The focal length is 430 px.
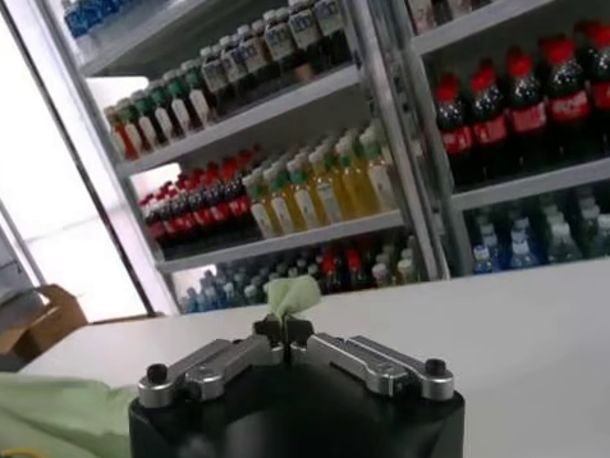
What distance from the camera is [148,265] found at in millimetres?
2437

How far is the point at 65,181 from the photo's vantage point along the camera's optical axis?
8.030 feet

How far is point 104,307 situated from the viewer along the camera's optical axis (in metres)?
2.759

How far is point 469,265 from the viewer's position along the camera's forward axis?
3.498ft

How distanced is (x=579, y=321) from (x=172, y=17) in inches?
47.11

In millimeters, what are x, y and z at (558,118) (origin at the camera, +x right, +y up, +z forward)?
(504, 221, 888)

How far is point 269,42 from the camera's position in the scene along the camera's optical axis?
1069 mm

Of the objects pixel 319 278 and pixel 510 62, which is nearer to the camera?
pixel 510 62

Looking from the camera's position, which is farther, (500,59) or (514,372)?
(500,59)

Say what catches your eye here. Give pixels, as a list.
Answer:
- green tuft [290, 296]

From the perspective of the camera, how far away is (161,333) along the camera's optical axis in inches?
27.87

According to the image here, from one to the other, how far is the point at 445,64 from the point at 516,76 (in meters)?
0.313

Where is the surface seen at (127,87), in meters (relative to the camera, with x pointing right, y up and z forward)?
(-0.844, 0.669, 1.951)

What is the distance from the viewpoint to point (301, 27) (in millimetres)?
1034

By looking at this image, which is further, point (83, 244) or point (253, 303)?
point (83, 244)

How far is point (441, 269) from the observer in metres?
0.977

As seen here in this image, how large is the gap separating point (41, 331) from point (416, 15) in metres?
2.615

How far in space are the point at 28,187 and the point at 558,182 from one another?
2850mm
